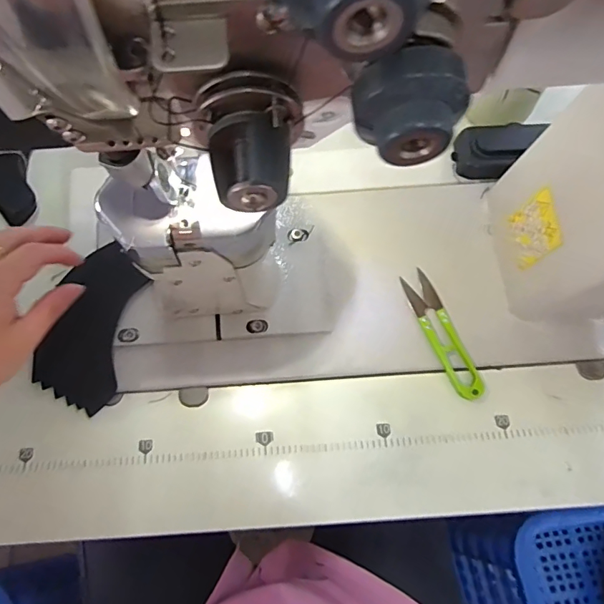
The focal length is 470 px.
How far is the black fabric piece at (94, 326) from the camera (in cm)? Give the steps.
Endpoints: (120, 244), (66, 402)
True span ≈ 14.7 cm
Span in the image = sqrt((120 - 66)^2 + (402 - 244)^2) = 167 px
Depth = focal length * true span / span in the image = 470 * 14.7 / 167 = 41.4 cm
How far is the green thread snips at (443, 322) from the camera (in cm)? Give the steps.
Endpoints: (416, 270), (482, 396)
True span ≈ 12.5 cm
Span in the image = sqrt((482 - 416)^2 + (396 - 270)^2) = 142 px
Depth = focal length * true span / span in the image = 470 * 12.5 / 142 = 41.4 cm
